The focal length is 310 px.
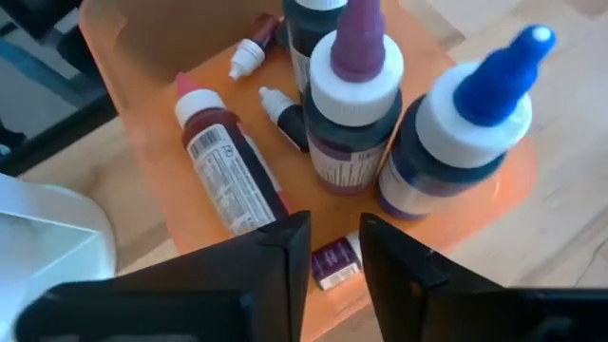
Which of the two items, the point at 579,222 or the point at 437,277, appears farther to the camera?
the point at 579,222

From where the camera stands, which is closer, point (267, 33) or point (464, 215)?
point (464, 215)

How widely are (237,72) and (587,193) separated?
0.209 m

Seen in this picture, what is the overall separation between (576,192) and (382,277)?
5.96 inches

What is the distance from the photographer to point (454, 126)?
81 millimetres

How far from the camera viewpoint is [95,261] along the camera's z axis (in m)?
0.164

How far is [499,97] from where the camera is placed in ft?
0.240

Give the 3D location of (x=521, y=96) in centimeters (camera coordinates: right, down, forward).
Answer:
(5.1, -1.8, 7.4)

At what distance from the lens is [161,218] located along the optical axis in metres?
0.179

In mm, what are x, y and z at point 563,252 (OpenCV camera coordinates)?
(130, 42, 156)

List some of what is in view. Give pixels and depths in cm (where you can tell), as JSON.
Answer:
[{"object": "small purple-labelled bottle", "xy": [334, 258], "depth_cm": 14.9}, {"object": "red-capped bottle", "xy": [229, 165]}]

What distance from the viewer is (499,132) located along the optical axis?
0.262 ft

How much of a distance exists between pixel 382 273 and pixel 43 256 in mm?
175

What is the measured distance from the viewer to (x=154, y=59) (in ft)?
0.602

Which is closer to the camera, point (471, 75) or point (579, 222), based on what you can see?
point (471, 75)

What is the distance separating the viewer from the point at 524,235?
6.31 inches

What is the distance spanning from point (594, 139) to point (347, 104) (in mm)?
175

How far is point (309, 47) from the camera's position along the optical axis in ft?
0.416
